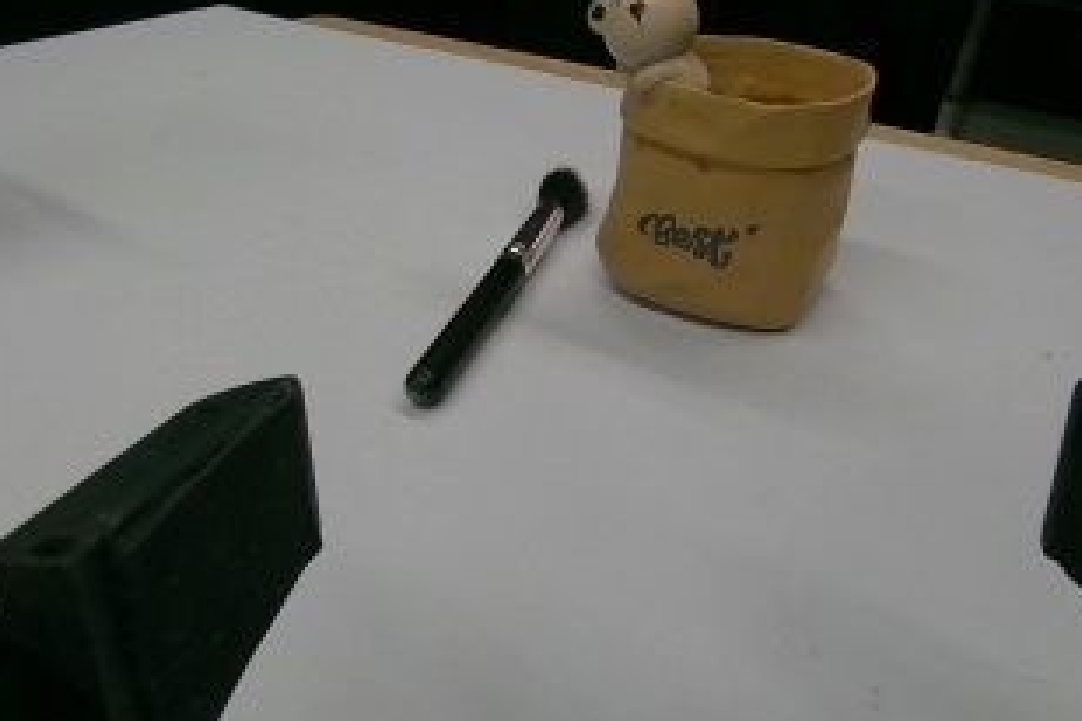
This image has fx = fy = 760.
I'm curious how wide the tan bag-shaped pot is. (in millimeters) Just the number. 71
